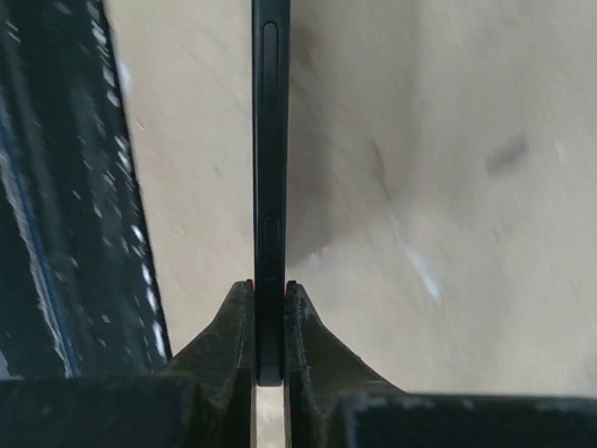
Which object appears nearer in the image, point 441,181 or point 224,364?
point 224,364

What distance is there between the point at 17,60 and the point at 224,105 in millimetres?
91

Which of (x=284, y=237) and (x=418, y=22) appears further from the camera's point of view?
(x=418, y=22)

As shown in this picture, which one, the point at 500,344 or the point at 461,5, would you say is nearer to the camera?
the point at 461,5

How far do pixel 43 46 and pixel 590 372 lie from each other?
239 millimetres

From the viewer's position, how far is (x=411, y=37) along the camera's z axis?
0.499 feet

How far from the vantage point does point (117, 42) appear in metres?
0.182

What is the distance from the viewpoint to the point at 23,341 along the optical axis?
0.263 metres

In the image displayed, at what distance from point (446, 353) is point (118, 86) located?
0.165 m

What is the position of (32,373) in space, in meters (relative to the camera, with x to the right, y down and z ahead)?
(-0.154, 0.087, 0.273)

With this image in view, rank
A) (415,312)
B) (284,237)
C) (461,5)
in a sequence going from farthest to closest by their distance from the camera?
(415,312)
(461,5)
(284,237)

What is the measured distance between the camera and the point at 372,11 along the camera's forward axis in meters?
0.152

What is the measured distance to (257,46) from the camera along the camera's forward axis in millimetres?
100

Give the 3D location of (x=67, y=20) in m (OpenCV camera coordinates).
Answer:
(-0.087, -0.077, 0.182)

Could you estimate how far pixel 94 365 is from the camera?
0.833 feet

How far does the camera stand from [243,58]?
0.170 meters

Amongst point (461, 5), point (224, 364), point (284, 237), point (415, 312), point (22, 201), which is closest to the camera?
point (224, 364)

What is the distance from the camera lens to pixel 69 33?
183mm

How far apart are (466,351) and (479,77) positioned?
0.333ft

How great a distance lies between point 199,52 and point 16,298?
0.555ft

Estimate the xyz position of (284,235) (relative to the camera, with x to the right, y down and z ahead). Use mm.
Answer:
(-3, 3, 116)

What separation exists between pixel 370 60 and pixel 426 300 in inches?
3.52

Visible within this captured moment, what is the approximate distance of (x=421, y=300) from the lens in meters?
0.187
